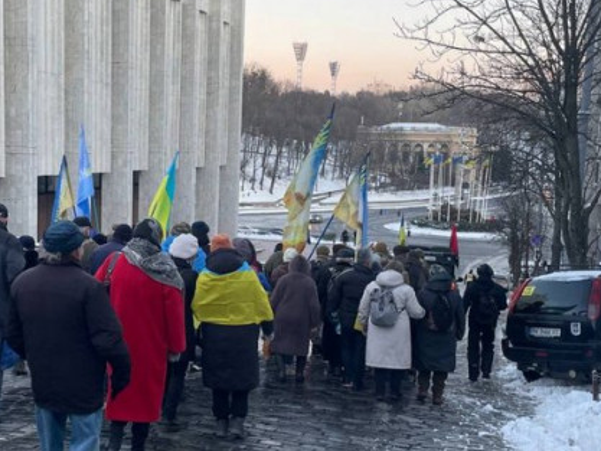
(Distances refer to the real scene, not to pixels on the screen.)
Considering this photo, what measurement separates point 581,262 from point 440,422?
25.1 feet

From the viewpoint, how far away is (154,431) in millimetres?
8447

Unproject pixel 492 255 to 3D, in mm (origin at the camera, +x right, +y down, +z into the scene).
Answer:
(11917, 1938, 56976)

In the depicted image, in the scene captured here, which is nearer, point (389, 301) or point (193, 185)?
point (389, 301)

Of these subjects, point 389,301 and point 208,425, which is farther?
point 389,301

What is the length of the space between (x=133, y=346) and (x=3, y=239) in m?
1.98

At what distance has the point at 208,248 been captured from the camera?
11.7 m

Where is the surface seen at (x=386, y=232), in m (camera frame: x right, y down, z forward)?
(6.17, 0.55, 64.99)

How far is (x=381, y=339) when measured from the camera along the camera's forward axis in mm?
10851

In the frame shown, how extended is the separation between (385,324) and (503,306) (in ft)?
9.31

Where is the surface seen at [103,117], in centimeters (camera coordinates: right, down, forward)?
(-694, -381, 3109)

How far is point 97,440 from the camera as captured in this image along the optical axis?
571cm

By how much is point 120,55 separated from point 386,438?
2534 cm

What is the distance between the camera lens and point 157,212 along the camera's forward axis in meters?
14.1

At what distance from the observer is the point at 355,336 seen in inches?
451

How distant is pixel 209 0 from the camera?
40.9 m

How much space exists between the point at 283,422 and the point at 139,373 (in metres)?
2.84

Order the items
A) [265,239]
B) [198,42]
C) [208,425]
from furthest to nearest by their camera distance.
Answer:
1. [265,239]
2. [198,42]
3. [208,425]

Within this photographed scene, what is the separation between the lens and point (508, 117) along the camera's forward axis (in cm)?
1876

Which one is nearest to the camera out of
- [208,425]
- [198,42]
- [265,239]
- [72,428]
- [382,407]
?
[72,428]

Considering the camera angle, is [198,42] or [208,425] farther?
[198,42]

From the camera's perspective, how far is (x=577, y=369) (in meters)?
12.3

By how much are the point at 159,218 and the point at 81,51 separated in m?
15.9
